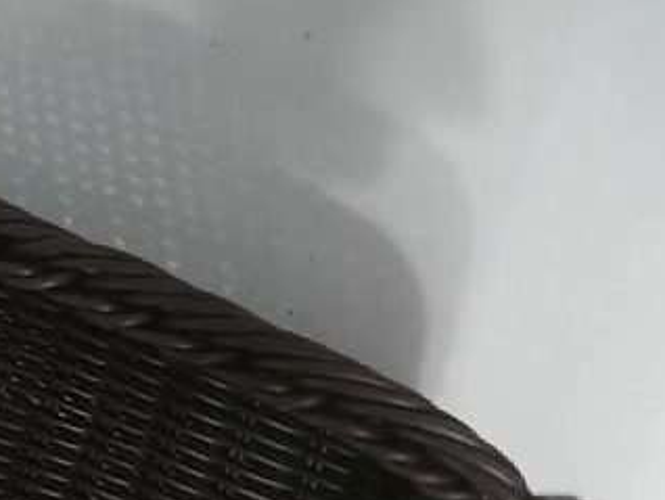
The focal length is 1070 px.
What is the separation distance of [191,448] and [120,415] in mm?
26

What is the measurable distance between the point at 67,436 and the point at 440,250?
5.35 inches

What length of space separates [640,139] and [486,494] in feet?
0.49

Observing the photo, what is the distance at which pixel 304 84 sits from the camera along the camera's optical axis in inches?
13.73

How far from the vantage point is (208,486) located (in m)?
0.34

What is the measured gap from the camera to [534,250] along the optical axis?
1.098 ft

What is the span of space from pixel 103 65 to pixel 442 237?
127 millimetres

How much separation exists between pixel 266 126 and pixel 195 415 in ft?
0.32

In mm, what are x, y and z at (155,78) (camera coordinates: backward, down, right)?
(-356, -57, -59)

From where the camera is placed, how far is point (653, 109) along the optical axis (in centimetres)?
33.3

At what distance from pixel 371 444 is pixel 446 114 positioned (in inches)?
5.49

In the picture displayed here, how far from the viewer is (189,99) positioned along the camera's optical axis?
1.161ft

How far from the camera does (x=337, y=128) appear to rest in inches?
13.62

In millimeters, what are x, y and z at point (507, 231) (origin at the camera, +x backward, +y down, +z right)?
(-336, -6, 53)

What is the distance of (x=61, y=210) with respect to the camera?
0.36 metres

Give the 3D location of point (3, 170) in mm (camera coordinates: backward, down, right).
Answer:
(-362, -28, -113)

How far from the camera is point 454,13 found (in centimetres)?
34.3

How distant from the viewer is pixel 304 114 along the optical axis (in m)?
0.35
